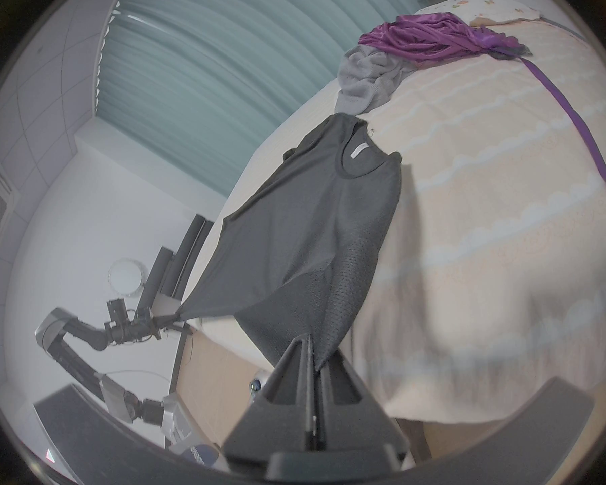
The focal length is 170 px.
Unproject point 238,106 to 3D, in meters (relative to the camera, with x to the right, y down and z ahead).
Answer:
(-0.635, -1.333, 1.394)

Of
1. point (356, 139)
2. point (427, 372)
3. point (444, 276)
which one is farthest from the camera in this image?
point (356, 139)

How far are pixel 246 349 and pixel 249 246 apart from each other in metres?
0.21

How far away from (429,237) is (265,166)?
73.0 centimetres

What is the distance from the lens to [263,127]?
1.59 meters

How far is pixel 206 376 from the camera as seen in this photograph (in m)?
1.24

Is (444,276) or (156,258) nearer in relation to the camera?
(444,276)

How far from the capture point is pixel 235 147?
182.8 centimetres

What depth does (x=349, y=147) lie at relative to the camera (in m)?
0.26

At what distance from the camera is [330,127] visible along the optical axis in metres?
0.35

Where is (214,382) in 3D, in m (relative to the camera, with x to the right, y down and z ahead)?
(-0.766, 1.175, 1.127)

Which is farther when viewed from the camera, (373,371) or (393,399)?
(373,371)

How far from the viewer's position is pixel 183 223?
210.7 cm

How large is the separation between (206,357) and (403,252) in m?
1.98

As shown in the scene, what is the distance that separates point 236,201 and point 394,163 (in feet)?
2.53

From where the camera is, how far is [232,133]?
1.67 meters

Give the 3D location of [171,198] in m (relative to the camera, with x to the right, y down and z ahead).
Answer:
(-1.800, -0.600, 2.018)

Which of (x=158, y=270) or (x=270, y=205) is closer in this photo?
(x=270, y=205)

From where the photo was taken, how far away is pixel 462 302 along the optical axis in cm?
8.4

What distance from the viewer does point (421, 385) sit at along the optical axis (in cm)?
7.8

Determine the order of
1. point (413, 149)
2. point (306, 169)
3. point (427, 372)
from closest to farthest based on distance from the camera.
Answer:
point (427, 372), point (413, 149), point (306, 169)

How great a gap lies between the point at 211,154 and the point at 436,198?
2.41 m

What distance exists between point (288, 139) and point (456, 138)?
665mm
